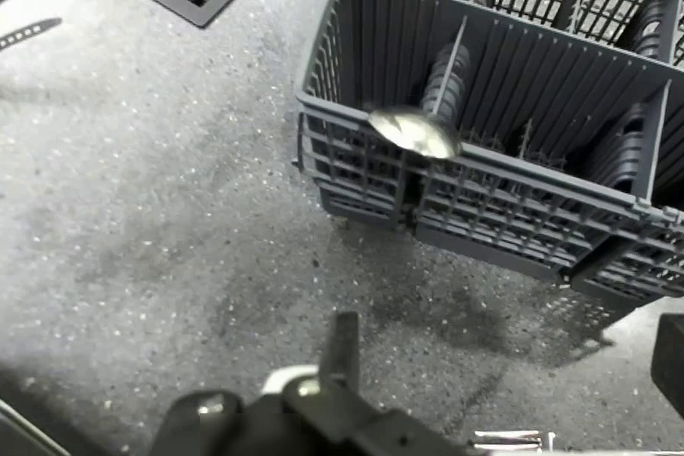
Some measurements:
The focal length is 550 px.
* **est. length of the spoon:** 4cm.
* **distance camera to the spoon:** 20cm.
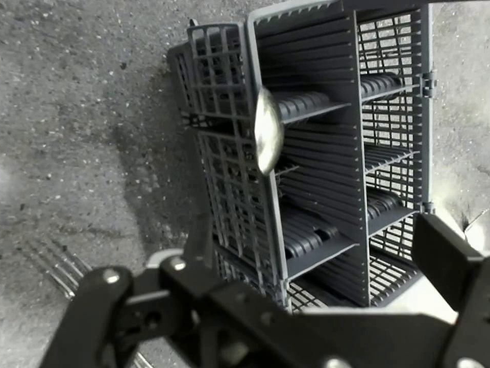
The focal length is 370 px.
* **distance camera to the spoon:** 17cm.
